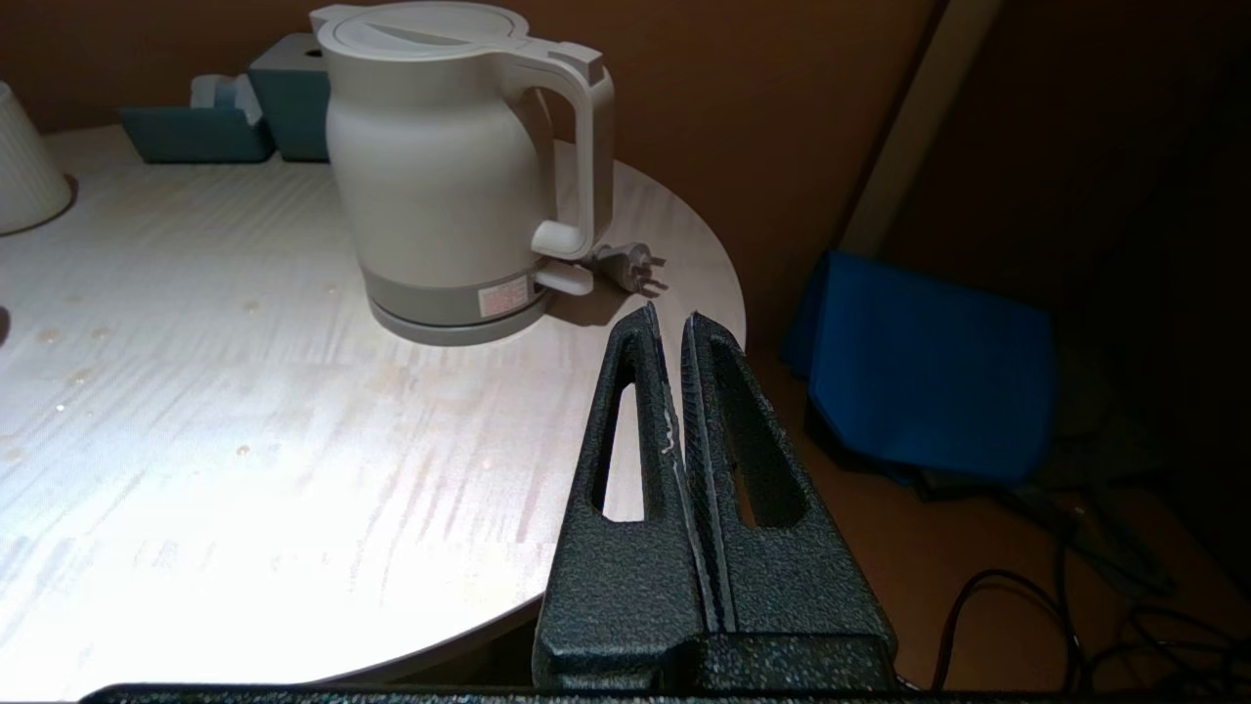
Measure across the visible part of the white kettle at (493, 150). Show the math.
True size ≈ 16.8 cm
Endpoints: (340, 192), (612, 118)
Size in pixels = √((612 - 340)² + (192 - 118)²) = 282 px
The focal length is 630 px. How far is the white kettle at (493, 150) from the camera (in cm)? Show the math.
Depth = focal length · true size / size in pixels = 630 · 16.8 / 282 = 37.5 cm
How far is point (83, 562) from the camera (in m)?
0.314
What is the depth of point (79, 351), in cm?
43.1
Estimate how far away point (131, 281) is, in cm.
48.6
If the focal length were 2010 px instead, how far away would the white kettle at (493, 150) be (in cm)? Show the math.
Depth = focal length · true size / size in pixels = 2010 · 16.8 / 282 = 119.7 cm
